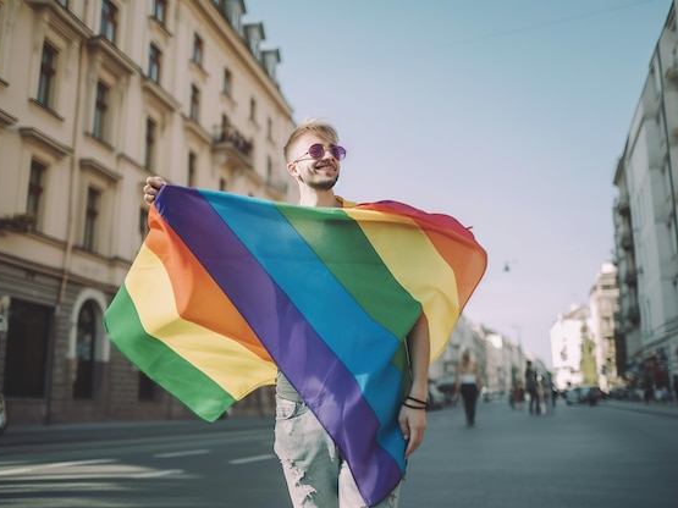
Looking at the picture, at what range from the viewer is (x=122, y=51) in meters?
24.4

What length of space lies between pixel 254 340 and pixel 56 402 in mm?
19033

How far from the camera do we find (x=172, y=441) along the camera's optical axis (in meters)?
13.2

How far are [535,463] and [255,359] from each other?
6.91 m

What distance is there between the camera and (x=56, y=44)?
21.1 meters

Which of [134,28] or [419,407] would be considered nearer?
[419,407]

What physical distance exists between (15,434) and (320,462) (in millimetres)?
13765

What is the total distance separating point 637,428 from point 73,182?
17141mm

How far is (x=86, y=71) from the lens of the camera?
22482 millimetres

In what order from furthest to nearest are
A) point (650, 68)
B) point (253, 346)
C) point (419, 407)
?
1. point (650, 68)
2. point (253, 346)
3. point (419, 407)

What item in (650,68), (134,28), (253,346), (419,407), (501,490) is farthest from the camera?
(650,68)

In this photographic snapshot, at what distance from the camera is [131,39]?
82.6ft

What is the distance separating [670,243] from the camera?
1855 inches

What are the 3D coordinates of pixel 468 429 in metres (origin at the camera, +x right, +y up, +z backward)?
(3.06, -4.15, -16.66)

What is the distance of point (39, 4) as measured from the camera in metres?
20.0

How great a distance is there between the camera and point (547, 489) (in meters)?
6.49

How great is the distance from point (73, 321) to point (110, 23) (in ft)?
34.6

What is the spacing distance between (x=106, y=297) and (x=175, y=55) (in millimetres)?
11035

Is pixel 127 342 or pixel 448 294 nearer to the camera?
pixel 448 294

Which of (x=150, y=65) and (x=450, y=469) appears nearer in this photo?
(x=450, y=469)

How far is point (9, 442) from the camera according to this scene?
1157cm

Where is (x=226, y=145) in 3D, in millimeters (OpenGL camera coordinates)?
(-5059, 4864, -31503)

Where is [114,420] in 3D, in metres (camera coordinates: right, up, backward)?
(-7.30, -5.42, -22.67)
